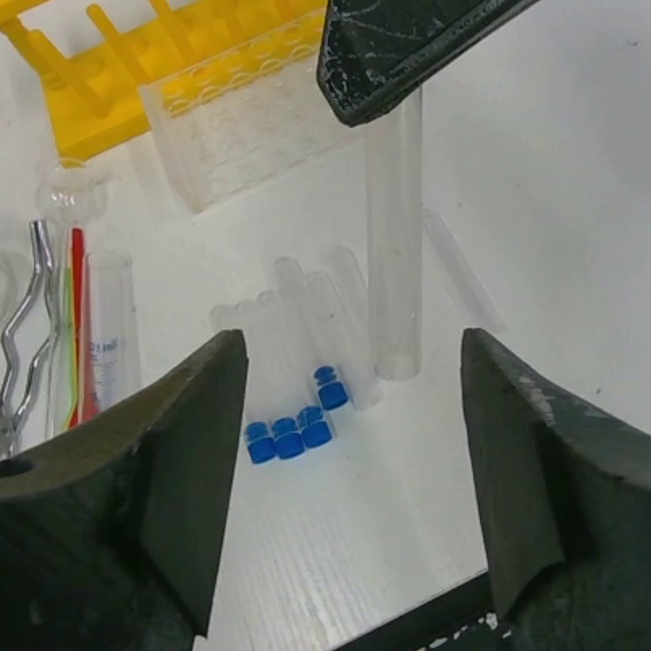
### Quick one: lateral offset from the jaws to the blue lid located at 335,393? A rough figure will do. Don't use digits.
left: one centimetre

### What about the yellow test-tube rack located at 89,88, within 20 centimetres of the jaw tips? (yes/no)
no

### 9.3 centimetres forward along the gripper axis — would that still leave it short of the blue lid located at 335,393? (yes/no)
no

